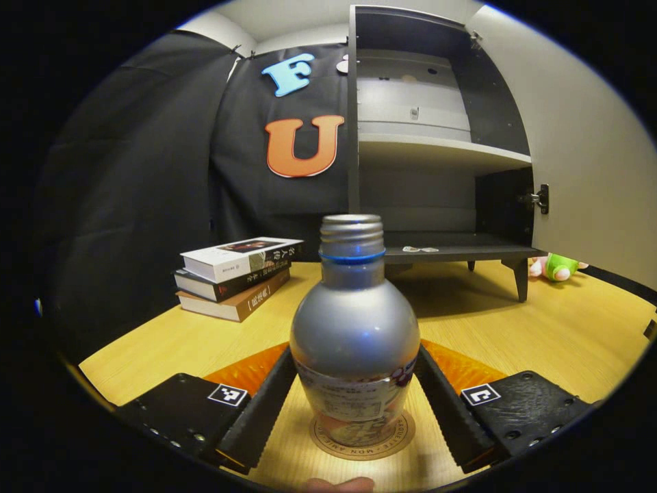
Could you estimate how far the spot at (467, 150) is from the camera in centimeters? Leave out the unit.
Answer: 26.3
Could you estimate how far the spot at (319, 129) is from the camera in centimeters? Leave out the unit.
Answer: 71.9
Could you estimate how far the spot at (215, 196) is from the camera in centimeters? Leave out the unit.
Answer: 79.5
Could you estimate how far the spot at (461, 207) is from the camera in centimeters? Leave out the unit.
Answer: 51.3
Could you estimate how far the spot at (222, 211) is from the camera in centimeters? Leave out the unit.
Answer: 80.7
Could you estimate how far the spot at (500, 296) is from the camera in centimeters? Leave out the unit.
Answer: 35.6
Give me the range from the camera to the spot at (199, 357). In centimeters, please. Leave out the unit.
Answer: 23.4
